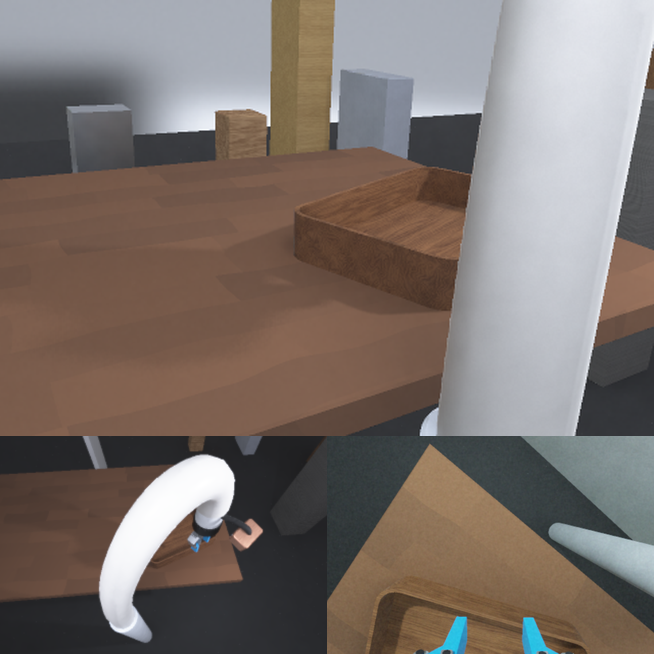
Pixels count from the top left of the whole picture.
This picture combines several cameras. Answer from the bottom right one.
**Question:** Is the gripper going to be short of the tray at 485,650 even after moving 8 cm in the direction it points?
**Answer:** yes

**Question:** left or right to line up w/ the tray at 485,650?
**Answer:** Left for the tray at 485,650.

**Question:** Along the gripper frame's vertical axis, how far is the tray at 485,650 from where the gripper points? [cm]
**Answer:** 12.4 cm down in the tool frame.

